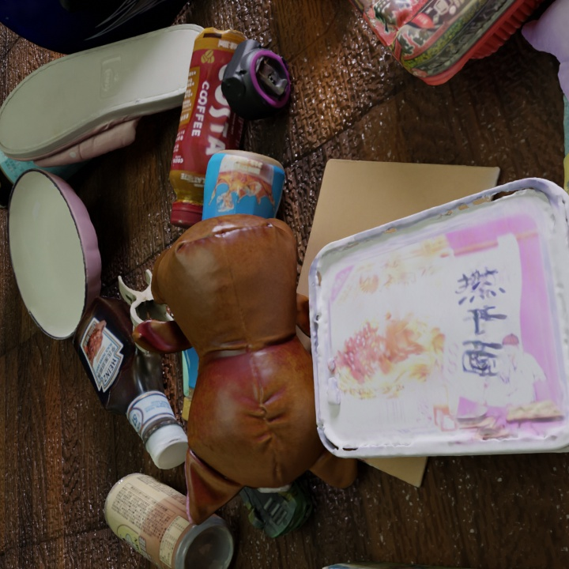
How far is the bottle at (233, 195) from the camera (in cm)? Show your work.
Endpoints: (240, 150), (185, 420)
True size ≈ 22.4 cm
Size in pixels = sqrt((240 - 185)^2 + (420 - 150)^2) = 276 px
Focal length ≈ 730 px
Depth = focal length * true size / size in pixels = 730 * 22.4 / 276 = 59.2 cm
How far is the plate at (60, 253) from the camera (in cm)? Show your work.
Endpoints: (38, 169), (69, 338)
True size ≈ 19.3 cm
Size in pixels = sqrt((69 - 38)^2 + (338 - 169)^2) = 172 px
Depth = focal length * true size / size in pixels = 730 * 19.3 / 172 = 81.9 cm
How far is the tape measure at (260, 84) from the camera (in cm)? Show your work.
Endpoints: (253, 39), (253, 120)
True size ≈ 6.8 cm
Size in pixels = 120 - 39 = 81 px
Depth = focal length * true size / size in pixels = 730 * 6.8 / 81 = 61.3 cm
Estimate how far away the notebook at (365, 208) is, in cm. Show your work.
Endpoints: (458, 164), (382, 472)
True size ≈ 22.3 cm
Size in pixels = sqrt((458 - 382)^2 + (472 - 164)^2) = 317 px
Depth = focal length * true size / size in pixels = 730 * 22.3 / 317 = 51.4 cm
